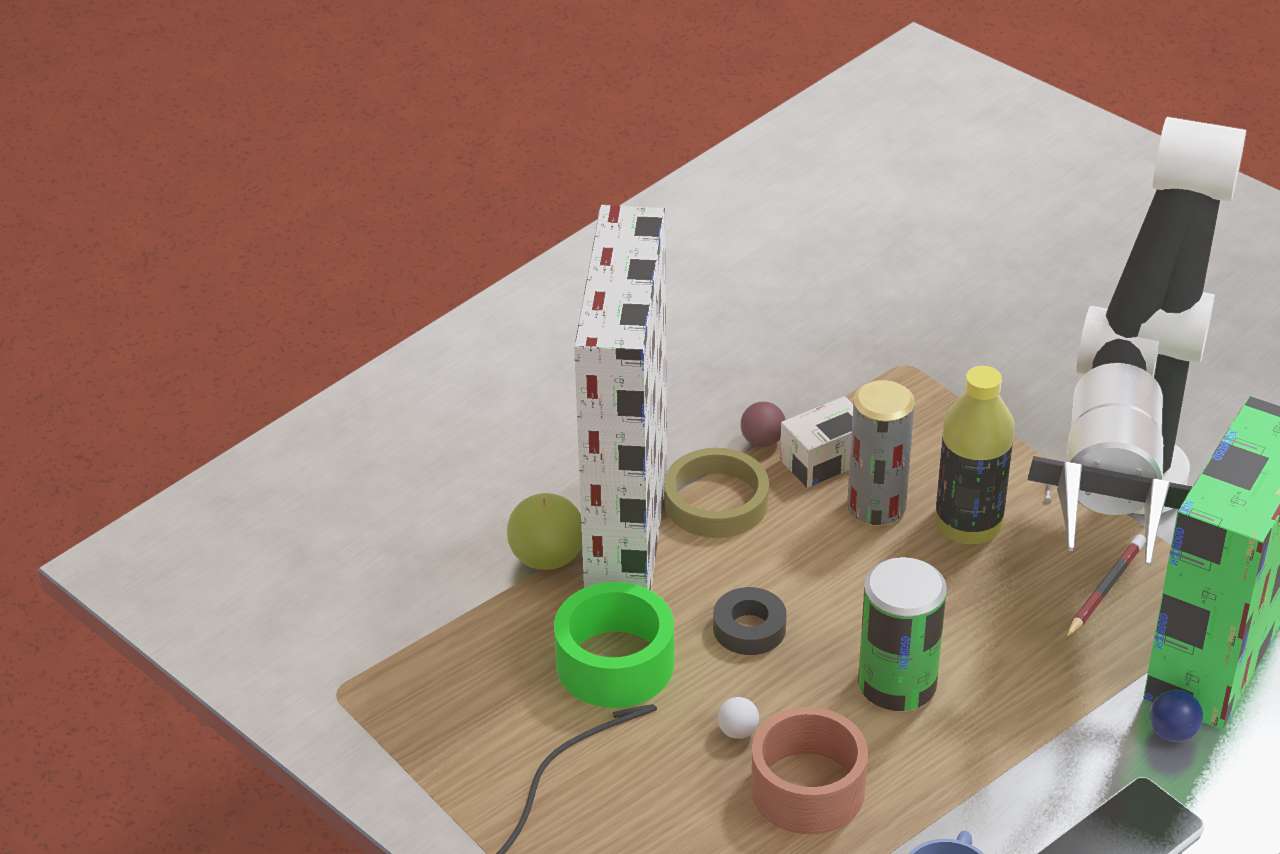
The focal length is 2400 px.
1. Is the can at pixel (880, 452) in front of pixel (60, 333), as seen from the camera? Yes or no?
Yes.
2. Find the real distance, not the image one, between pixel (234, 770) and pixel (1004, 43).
187 cm.
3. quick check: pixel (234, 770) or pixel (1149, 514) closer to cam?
Pixel (1149, 514).
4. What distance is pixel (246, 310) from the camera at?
343 cm.
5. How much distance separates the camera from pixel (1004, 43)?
393 cm.
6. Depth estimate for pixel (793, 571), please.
212 cm.
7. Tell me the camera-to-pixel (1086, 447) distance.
193 cm.
